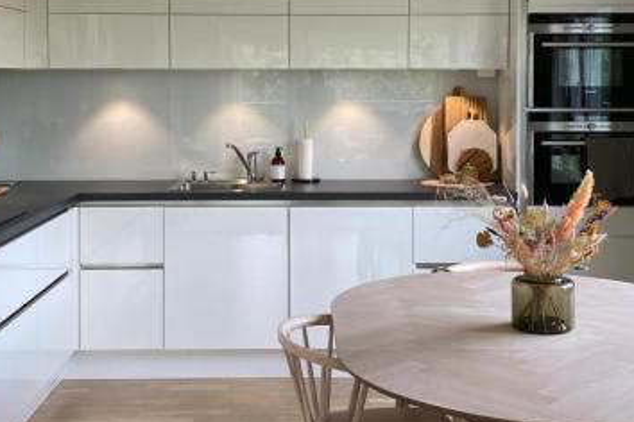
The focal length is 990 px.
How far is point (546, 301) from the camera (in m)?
2.82
